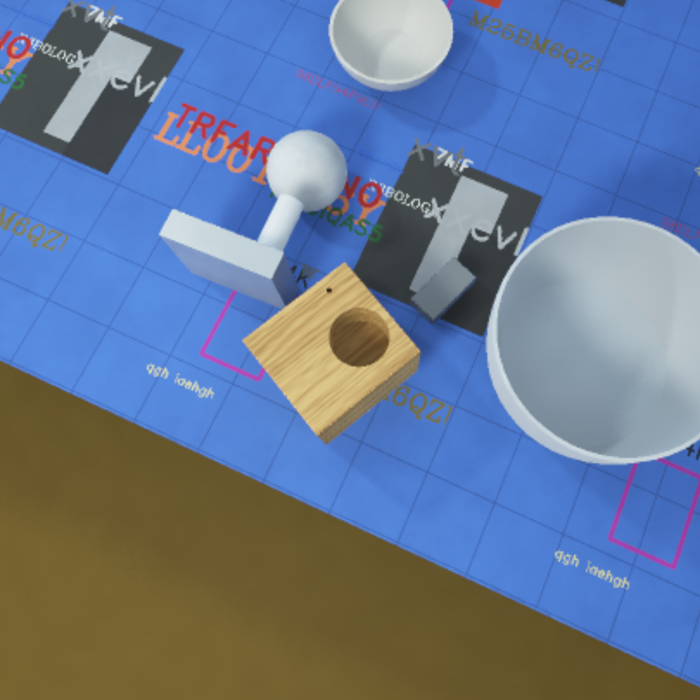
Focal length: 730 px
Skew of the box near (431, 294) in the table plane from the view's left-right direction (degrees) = 45
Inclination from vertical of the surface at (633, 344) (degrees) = 90
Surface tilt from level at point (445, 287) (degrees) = 0
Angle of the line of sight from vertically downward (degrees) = 13
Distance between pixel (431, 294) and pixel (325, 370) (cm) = 12.3
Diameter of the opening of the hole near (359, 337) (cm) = 4.4
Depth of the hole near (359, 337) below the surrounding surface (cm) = 4.0
